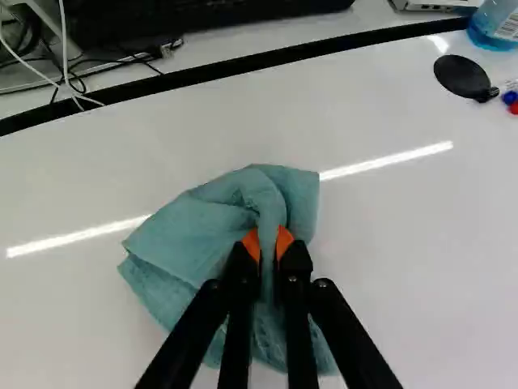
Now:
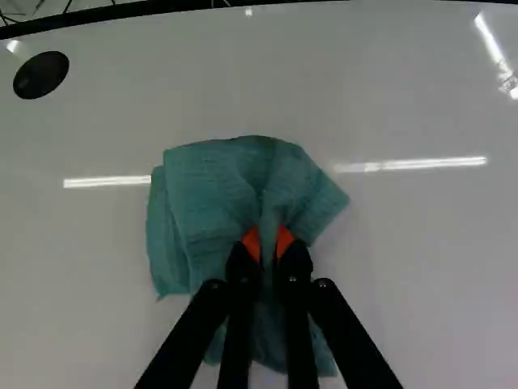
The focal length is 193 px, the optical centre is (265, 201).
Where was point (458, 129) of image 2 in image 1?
[351, 220]
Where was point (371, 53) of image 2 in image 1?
[249, 142]
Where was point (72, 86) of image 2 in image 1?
out of view
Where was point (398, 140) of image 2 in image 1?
hidden
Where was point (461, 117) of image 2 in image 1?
[354, 204]
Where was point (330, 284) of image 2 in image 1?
on the gripper
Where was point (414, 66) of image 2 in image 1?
[298, 147]
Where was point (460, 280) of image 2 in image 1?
out of view
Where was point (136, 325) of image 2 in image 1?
out of view
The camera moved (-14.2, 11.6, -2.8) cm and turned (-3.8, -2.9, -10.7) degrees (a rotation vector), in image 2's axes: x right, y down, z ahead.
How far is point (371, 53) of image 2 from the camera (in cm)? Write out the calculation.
Match in image 1: (249, 142)
Lens distortion: small
With the camera's turn undone = (249, 142) rotated by (3.8, 2.9, 10.7) degrees = (271, 127)
Shift in x = 271 - 371 = -100 px
Pixels from centre = 271 - 265 = 6 px
Depth = (focal length × move right - pixels from centre × move ahead) / shift = (193 × (-14.2) - 6 × (-2.8)) / (-100) = (-2740.6 - (-16.8)) / (-100) = -2723.8 / (-100) = 27.2 cm
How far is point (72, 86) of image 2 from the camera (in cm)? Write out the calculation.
Match in image 1: out of view, so can't triangulate
Depth ≈ 25.8 cm
